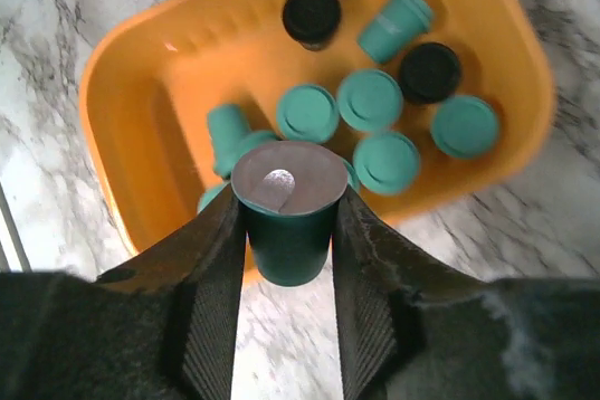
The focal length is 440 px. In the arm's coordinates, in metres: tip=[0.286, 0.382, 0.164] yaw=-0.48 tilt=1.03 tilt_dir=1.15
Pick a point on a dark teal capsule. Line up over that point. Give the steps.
Dark teal capsule: at (285, 250)
Where the gripper would land: (279, 195)
Error right in the image: about 0.004 m
Error up in the image: about -0.017 m
Image right, in the arm's axes = (cos(yaw), sin(yaw)) = (cos(-0.48), sin(-0.48)) = (0.887, -0.462)
Image up, in the arm's axes = (-sin(yaw), cos(yaw)) = (0.462, 0.887)
Move = error right * image right + error up * image up = 0.004 * (0.887, -0.462) + (-0.017) * (0.462, 0.887) = (-0.004, -0.017) m
Goal = tip + move = (0.286, 0.382) + (-0.004, -0.017) = (0.282, 0.365) m
Length of the move = sqrt((-0.004)^2 + (-0.017)^2) = 0.017 m
Lined up already (within 0.02 m)? 0.017 < 0.02, so yes
